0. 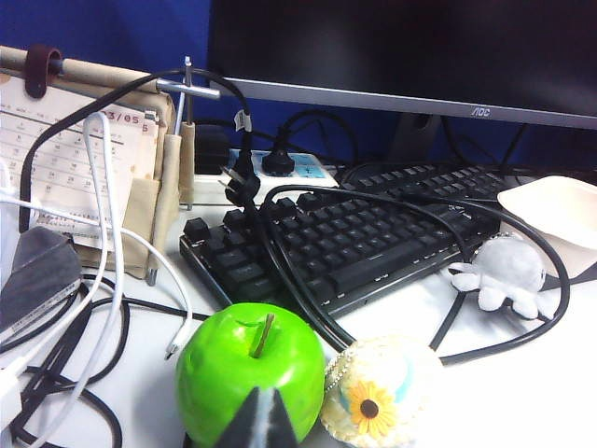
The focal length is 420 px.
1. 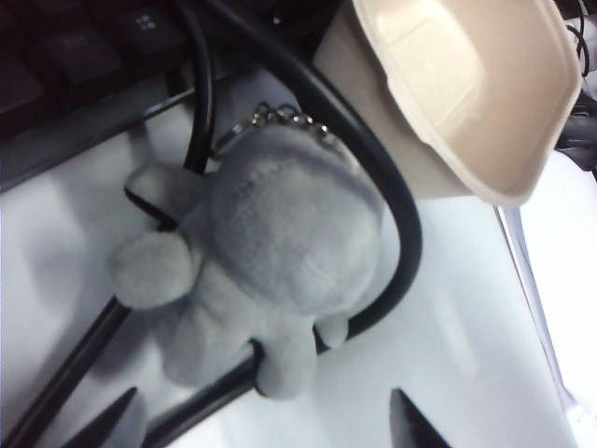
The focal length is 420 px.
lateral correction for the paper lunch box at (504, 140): 107 mm right.
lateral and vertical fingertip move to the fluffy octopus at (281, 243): 3 mm right, 24 mm up.
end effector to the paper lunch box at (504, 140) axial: 144 mm.
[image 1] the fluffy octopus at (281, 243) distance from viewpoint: 106 mm.
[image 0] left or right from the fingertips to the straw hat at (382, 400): Right.
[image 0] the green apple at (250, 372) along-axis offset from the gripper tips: 80 mm.
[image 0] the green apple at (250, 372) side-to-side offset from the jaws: 19 mm left.
